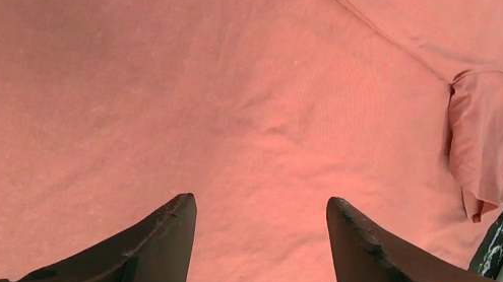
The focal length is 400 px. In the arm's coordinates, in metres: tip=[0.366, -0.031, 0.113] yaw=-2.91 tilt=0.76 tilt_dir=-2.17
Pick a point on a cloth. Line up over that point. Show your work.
Cloth: pixel (274, 63)
Going straight down, the gripper lands at: (162, 133)
Error right in the picture ~ 0.077 m
Error up in the picture ~ 0.033 m
Picture right, in the arm's axes = (cos(yaw), sin(yaw)) = (cos(-2.91), sin(-2.91)) = (-0.973, -0.230)
Picture up, in the arm's axes = (-sin(yaw), cos(yaw)) = (0.230, -0.973)
Move = error right * picture right + error up * picture up = 0.077 * (-0.973, -0.230) + 0.033 * (0.230, -0.973) = (-0.067, -0.050) m
Target = tip + move = (0.366, -0.031) + (-0.067, -0.050) = (0.299, -0.081) m
Length of the move = sqrt((-0.067)**2 + (-0.050)**2) = 0.084 m
Lined up before the move (within 0.02 m)? 0.084 >= 0.02, so no
